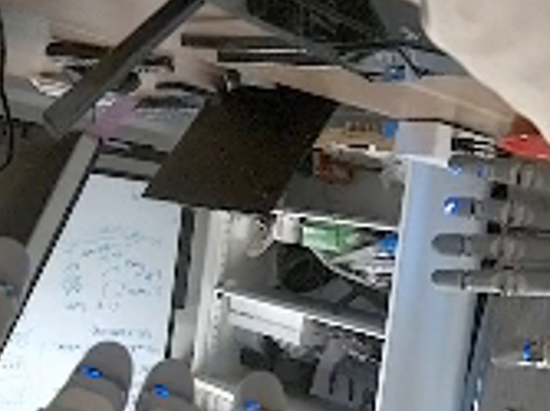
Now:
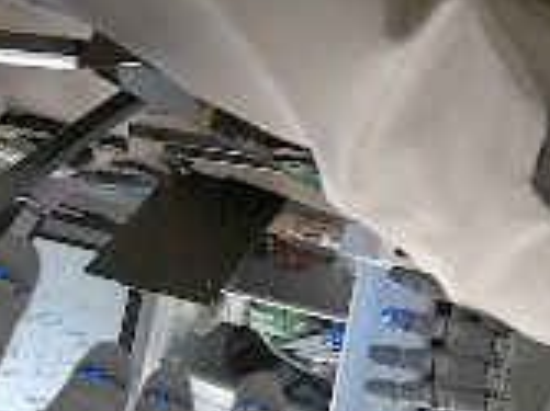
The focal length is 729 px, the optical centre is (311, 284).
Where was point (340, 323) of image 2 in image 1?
[392, 231]
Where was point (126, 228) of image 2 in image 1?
[175, 155]
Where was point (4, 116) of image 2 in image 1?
[51, 46]
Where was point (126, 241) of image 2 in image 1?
[177, 167]
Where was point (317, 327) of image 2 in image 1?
[369, 238]
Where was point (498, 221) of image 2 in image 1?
out of view
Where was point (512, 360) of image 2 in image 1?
out of view
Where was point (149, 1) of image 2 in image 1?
out of view
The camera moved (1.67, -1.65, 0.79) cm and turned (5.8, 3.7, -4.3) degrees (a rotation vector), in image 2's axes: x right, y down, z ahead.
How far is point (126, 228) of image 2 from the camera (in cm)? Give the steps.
Match in image 1: (175, 155)
Lens distortion: small, but non-square pixels can throw off triangulation
Estimated depth ≈ 111.3 cm
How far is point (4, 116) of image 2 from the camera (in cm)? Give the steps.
Match in image 1: (51, 46)
Lens distortion: small, but non-square pixels can throw off triangulation
Estimated depth ≈ 96.2 cm
